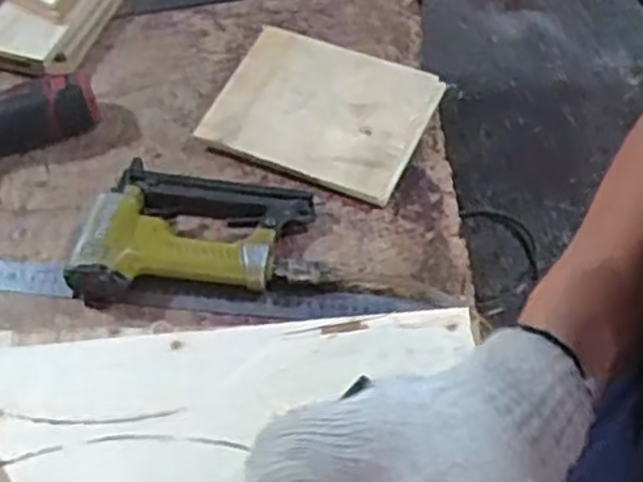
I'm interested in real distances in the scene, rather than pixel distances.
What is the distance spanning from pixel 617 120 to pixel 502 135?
0.289 meters

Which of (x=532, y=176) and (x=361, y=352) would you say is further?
(x=532, y=176)

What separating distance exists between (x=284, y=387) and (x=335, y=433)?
37.9cm

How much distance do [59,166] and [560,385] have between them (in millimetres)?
637

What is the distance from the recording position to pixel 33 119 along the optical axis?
0.797 meters

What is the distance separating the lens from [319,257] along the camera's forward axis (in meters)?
0.730

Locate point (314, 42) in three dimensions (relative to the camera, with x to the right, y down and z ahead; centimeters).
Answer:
(-0.7, -21.5, 85.3)

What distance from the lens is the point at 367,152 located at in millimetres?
770

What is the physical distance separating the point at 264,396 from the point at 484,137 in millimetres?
1142

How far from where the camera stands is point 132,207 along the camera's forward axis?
2.399 ft

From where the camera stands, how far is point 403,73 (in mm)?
820

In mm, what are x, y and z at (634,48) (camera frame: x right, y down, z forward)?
(717, -439, 1764)

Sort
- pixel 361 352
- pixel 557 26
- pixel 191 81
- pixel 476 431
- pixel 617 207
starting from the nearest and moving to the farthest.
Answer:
pixel 476 431
pixel 617 207
pixel 361 352
pixel 191 81
pixel 557 26

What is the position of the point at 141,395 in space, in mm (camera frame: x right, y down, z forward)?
(-138, 119, 636)

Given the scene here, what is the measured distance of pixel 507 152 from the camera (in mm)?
1666

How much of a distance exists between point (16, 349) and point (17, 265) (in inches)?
4.02

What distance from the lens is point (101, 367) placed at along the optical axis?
650 mm

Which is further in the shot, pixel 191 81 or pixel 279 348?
pixel 191 81

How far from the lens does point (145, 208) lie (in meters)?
0.737

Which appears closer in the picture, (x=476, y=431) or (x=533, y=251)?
(x=476, y=431)

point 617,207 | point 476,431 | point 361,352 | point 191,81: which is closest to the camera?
point 476,431

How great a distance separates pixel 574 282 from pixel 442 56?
159.4 cm

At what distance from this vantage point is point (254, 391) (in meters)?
0.633
